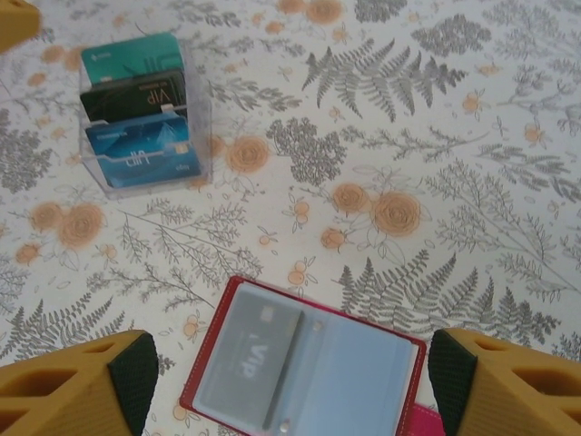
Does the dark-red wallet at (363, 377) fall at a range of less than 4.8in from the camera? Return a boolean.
false
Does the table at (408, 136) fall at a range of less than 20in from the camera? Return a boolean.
true
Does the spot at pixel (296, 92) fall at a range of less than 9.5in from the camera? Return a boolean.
false
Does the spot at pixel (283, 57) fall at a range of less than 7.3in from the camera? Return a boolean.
false
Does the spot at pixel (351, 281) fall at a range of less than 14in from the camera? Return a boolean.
true
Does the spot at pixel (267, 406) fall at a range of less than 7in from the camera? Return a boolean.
false
